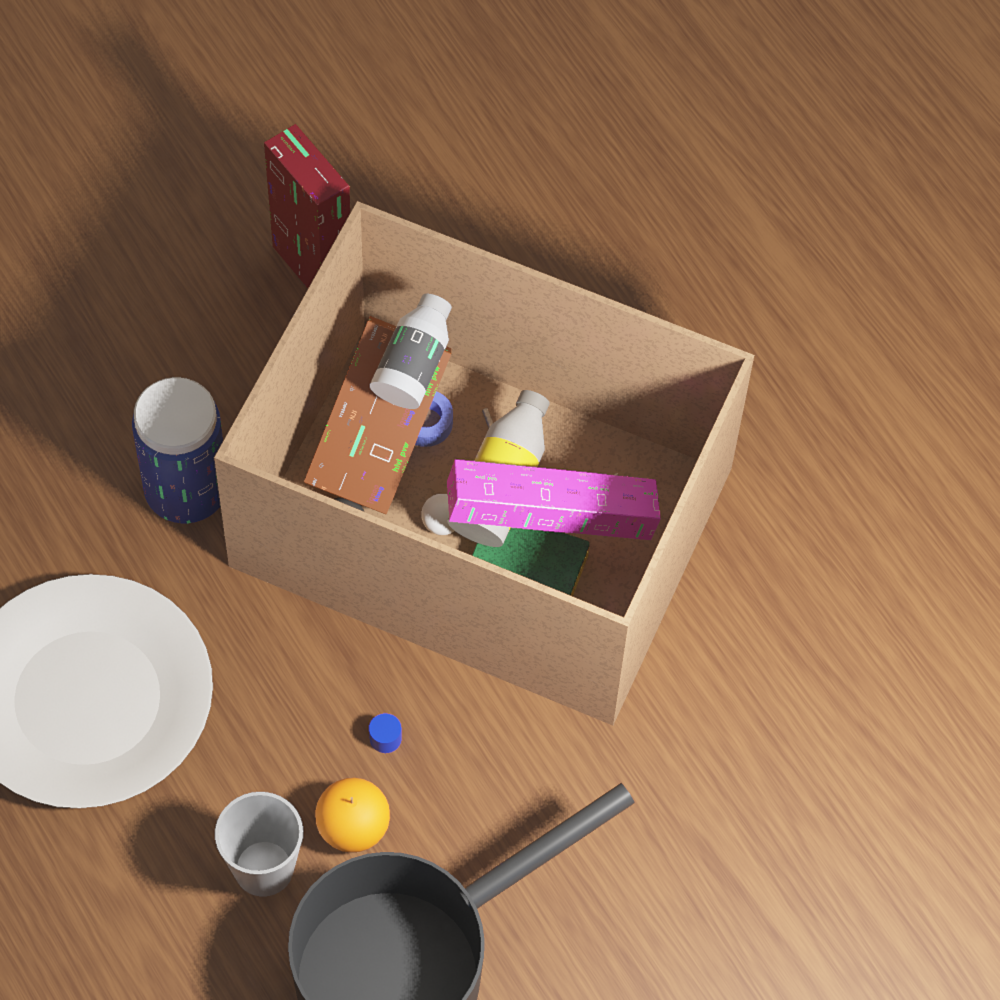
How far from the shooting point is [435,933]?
2604 millimetres

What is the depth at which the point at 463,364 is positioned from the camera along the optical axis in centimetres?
287.3

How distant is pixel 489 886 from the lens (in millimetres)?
2527

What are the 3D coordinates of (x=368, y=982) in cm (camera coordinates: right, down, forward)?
(-11.7, 43.1, 258.1)

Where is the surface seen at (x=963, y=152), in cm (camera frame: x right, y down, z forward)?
(48.3, -36.2, 301.5)

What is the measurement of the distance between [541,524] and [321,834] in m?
0.35

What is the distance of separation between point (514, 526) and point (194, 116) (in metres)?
0.62

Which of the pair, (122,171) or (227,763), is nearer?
(227,763)

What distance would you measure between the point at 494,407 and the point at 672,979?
1.988 feet

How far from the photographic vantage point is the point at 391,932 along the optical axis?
2.60 m

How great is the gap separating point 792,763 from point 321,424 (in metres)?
0.57

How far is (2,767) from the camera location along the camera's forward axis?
2651 millimetres

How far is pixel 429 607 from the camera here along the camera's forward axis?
265.5cm

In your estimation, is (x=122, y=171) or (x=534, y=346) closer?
(x=534, y=346)

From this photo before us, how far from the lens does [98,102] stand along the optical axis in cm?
301.7

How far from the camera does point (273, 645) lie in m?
2.74

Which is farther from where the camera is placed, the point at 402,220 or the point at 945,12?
the point at 945,12
